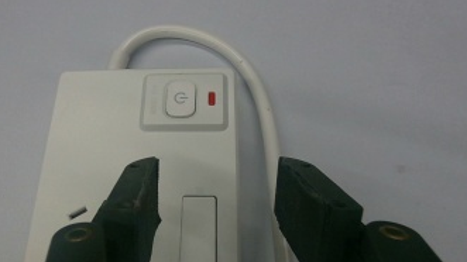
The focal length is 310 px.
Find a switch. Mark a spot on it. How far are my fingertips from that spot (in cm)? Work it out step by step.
Where the fingertips would meet: at (215, 180), depth ≈ 11.2 cm
Switch: at (179, 102), depth ≈ 13.7 cm
Ahead = object depth − fingertip depth = 13.7 − 11.2 = 2.5 cm
Right of the fingertips ≈ -1.4 cm
Down from the fingertips ≈ -3.4 cm
Total distance = √(ahead² + right² + down²) = √(2.5² + (-1.4)² + (-3.4)²) = 4.4 cm
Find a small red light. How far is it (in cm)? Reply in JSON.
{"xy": [210, 93], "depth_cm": 13.8}
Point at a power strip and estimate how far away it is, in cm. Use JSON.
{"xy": [133, 114], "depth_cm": 13.9}
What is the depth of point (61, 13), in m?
0.19
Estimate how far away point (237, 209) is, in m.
0.12
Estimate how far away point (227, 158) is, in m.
0.13
